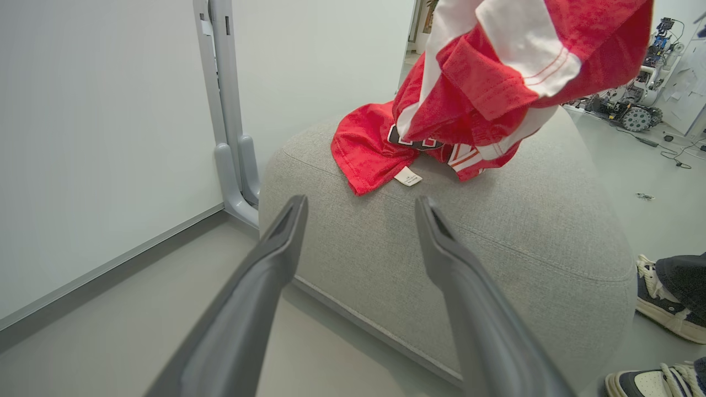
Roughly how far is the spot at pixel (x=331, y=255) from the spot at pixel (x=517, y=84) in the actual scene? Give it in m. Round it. About 0.33 m.
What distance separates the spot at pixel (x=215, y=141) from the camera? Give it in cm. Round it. About 64 cm.
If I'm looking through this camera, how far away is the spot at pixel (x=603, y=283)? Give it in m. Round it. About 0.28 m.
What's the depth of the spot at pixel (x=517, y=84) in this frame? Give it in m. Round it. About 0.17 m.
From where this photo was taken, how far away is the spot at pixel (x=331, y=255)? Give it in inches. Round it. About 17 in.
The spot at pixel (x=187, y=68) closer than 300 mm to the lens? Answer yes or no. No.
